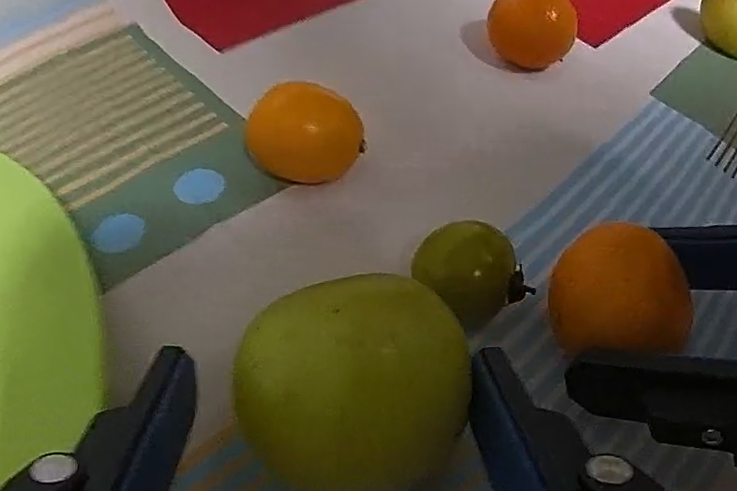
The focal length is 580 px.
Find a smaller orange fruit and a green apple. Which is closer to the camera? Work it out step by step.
Smaller orange fruit: pixel (532, 21), depth: about 22.4 cm
Green apple: pixel (349, 376), depth: about 9.5 cm
Comparison: 9.5 < 22.4
Closer: green apple
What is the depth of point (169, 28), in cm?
25.7
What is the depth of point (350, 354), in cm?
9.6
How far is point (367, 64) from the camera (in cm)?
24.3
